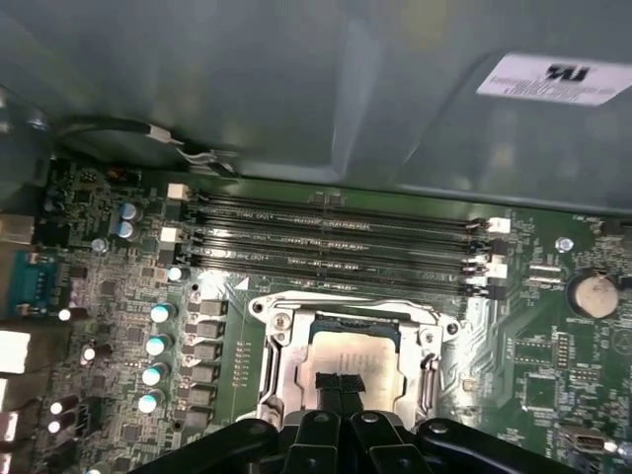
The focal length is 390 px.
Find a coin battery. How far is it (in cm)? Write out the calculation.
Location: (592, 293)
Opposite edges: (590, 318), (595, 270)
Span in the image = √((595 − 590)² + (318 − 270)²) = 48 px
True span ≈ 2.3 cm
Distance = focal length × true span ÷ span in the image = 390 × 2.3 ÷ 48 = 18.7 cm
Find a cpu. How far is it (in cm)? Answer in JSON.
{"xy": [357, 339], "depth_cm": 18.3}
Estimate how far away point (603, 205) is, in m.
0.186
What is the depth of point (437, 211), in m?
0.194
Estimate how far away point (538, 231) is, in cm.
19.5
